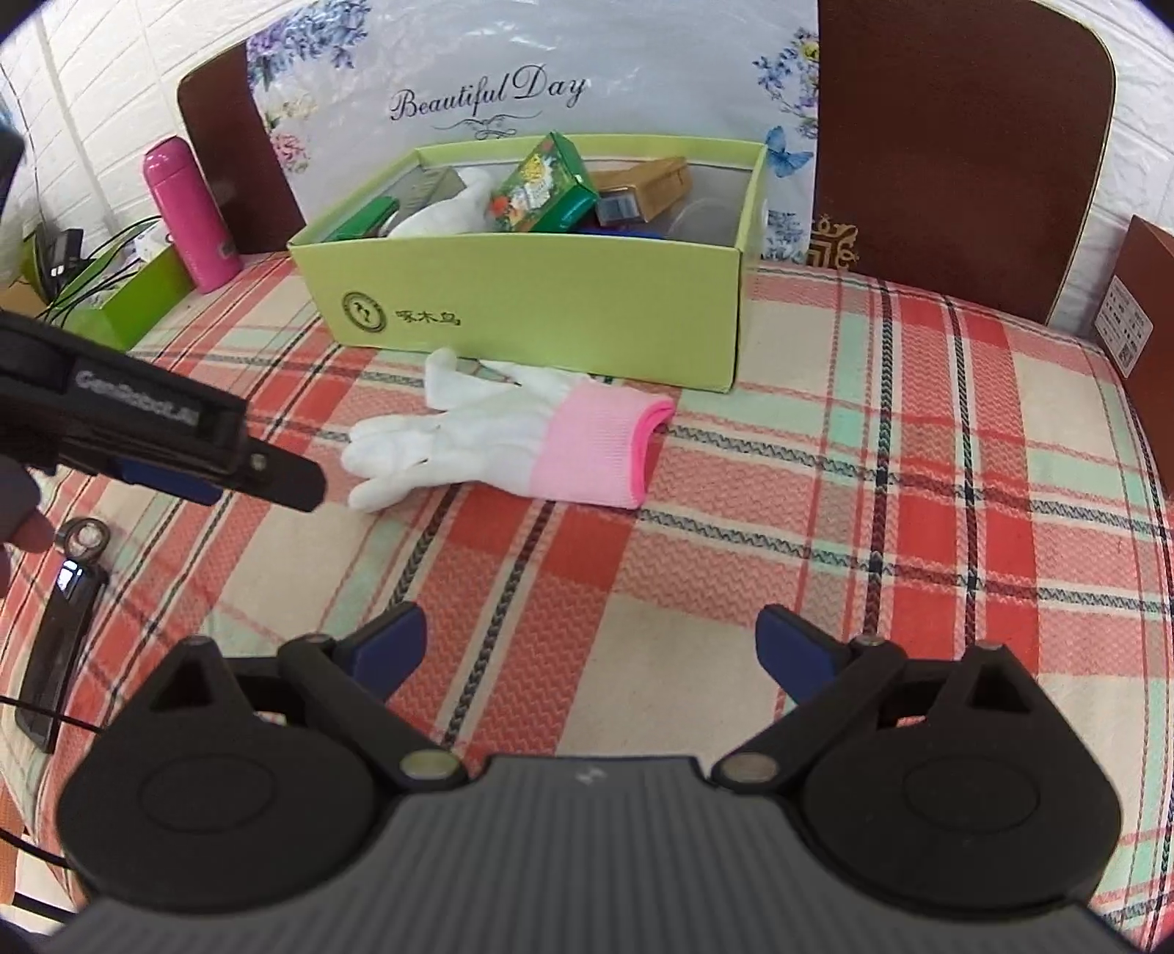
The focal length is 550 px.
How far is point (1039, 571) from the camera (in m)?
0.199
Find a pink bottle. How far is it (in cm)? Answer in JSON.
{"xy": [173, 177], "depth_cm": 38.6}
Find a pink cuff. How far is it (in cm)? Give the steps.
Location: (593, 455)
Edges: (548, 429), (645, 462)
Apparent span = √((645 − 548)² + (462 − 429)²) = 102 px
True span ≈ 5.2 cm
Distance = focal length × true span / apparent span = 550 × 5.2 / 102 = 28.0 cm
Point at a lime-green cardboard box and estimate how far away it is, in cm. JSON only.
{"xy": [646, 310], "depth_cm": 25.3}
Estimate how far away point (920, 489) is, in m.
0.237
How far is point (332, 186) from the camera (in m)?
0.424
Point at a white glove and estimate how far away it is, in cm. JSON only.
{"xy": [556, 435], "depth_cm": 26.8}
